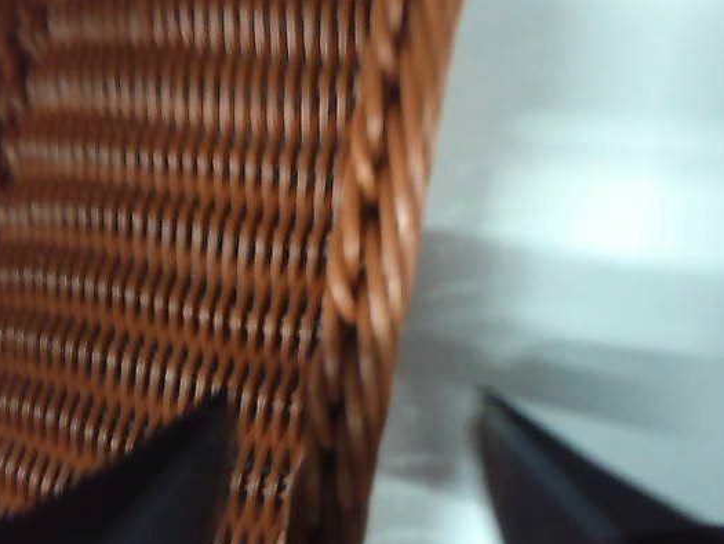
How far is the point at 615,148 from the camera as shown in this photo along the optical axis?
15.9 centimetres

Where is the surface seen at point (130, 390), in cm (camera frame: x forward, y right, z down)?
(19.3, -7.2, 3.7)

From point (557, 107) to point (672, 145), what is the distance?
0.03m

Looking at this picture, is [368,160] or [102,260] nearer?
[368,160]

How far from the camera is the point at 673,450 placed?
0.15 metres

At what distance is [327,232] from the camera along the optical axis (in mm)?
177

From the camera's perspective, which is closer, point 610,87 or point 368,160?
point 368,160

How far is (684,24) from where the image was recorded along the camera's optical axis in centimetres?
15.5

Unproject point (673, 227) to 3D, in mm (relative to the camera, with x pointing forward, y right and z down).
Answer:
(153, 76, -11)

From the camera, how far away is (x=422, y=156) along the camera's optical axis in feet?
0.39

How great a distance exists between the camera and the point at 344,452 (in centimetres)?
11.7

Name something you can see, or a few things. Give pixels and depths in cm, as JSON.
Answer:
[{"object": "basket", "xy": [181, 231], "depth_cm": 19.2}]

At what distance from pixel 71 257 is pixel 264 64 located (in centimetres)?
9.1

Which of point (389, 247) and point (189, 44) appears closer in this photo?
point (389, 247)

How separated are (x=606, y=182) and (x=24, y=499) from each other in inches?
8.02

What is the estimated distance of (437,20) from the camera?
121 mm

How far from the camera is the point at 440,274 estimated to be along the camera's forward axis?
17.5 centimetres

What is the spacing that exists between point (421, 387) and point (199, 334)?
2.69 inches
